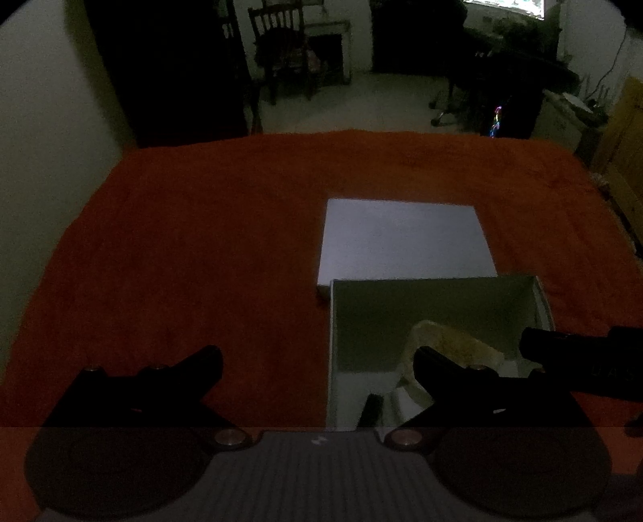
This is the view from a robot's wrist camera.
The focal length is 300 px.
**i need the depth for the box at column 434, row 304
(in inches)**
roughly 19.0 inches

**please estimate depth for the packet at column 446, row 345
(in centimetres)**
roughly 41.8 centimetres

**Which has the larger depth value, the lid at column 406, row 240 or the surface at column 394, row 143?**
the surface at column 394, row 143

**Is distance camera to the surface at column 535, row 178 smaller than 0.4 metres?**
no

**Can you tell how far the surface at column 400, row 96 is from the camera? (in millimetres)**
roughly 2169 millimetres

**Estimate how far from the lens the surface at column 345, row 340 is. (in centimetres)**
roughly 52.1 centimetres

